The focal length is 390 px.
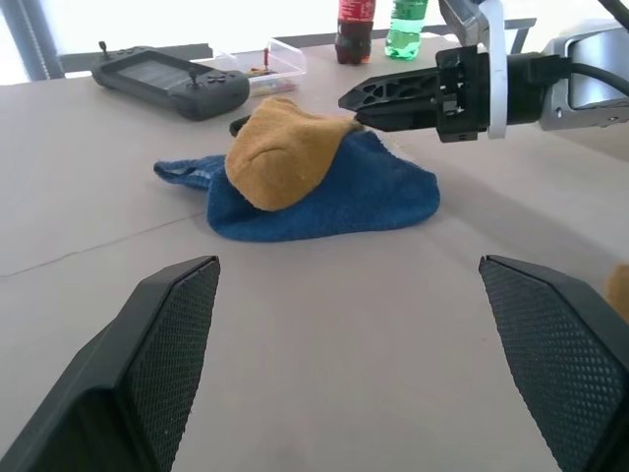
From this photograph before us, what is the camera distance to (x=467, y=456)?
0.521 ft

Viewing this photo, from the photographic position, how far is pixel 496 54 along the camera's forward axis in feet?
0.774

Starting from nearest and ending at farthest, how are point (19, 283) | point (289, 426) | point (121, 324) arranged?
1. point (121, 324)
2. point (289, 426)
3. point (19, 283)

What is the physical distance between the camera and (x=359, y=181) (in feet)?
0.953

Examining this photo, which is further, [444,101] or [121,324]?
[444,101]

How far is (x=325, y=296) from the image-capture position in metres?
0.234

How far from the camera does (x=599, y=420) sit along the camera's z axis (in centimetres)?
6.0

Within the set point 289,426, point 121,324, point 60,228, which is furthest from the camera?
point 60,228

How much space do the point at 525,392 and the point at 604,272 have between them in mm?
235

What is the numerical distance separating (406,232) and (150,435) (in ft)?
0.809

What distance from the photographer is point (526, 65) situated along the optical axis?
0.791 feet

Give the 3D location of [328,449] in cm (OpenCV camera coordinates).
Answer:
(0.7, 8.9, 16.2)

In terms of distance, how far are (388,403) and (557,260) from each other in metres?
0.174

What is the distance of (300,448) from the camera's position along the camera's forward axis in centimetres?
16.2

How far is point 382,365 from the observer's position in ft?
0.646

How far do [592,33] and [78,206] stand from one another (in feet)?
1.209

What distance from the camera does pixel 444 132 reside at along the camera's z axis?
0.273 meters

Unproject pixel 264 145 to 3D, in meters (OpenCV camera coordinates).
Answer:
(-0.032, -0.061, 0.256)

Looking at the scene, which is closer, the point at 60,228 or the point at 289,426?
the point at 289,426

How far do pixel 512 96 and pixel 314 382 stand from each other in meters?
0.217

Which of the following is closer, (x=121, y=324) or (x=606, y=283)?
(x=121, y=324)

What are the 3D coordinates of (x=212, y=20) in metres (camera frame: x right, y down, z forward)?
(-0.203, -0.439, 0.777)

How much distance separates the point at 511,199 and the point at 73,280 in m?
0.337
